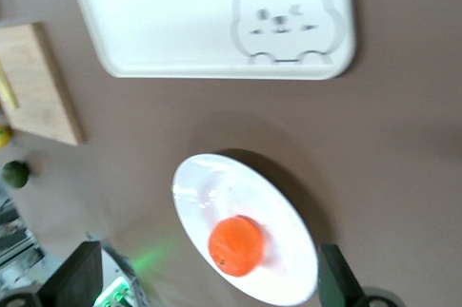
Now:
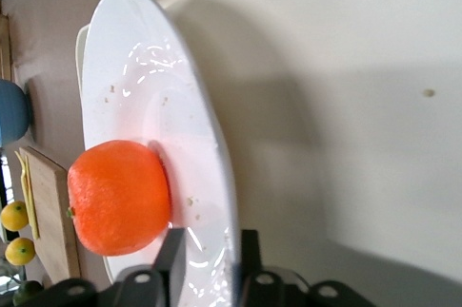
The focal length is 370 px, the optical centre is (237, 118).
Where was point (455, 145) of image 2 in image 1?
out of view
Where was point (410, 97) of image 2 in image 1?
out of view
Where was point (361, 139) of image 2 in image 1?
out of view
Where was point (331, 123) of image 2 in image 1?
out of view
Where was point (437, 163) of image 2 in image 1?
out of view
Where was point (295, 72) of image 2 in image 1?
out of view
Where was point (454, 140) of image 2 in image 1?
out of view
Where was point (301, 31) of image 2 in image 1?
out of view
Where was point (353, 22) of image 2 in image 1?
out of view
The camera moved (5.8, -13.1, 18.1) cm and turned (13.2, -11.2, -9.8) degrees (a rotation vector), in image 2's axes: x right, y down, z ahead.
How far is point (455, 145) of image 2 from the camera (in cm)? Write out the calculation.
Same point in image 1: out of view, so can't triangulate
Estimated depth: about 11.0 cm
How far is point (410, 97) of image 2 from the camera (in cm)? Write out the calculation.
Same point in image 1: out of view, so can't triangulate
Estimated depth: about 11.8 cm
